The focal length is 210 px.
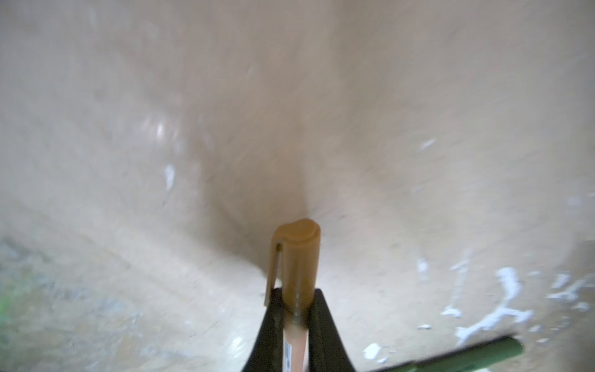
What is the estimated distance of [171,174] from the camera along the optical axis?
0.079 metres

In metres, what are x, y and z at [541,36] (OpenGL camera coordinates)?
(0.092, 0.052, -0.078)

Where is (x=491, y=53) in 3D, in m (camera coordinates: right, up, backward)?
(0.073, 0.046, -0.078)

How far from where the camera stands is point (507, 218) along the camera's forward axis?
11.4cm

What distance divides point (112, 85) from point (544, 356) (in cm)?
36.0

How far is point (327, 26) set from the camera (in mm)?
68

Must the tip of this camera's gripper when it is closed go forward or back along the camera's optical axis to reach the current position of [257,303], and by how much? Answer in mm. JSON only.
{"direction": "forward", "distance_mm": 18}

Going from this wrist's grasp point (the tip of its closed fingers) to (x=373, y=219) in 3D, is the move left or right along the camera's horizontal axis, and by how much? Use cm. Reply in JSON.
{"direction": "right", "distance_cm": 3.8}

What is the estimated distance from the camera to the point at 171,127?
7.3 centimetres

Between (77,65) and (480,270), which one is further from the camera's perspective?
(480,270)

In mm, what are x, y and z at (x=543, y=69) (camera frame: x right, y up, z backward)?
(99, 43, -84)

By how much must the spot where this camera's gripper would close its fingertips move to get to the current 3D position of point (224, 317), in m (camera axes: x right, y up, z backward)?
(-0.038, -0.017, -0.019)

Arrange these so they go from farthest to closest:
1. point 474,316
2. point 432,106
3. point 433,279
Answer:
point 474,316 → point 433,279 → point 432,106

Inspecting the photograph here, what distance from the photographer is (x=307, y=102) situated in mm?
76

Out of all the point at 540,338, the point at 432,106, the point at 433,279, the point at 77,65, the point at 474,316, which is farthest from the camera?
the point at 540,338

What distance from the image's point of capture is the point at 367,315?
0.428 ft

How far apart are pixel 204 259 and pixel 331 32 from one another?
0.100 m

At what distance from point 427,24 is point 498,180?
0.080 m

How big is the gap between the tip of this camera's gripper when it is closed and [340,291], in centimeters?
3.6

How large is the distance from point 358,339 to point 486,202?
10.9 cm

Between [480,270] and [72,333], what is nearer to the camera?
[72,333]

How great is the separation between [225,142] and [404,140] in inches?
2.86

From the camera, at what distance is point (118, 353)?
0.112 metres

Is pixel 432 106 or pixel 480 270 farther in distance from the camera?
pixel 480 270

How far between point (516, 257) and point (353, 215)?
0.117 m

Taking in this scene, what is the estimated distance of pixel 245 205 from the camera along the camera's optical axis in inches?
3.49

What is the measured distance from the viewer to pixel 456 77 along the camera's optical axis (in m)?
0.080
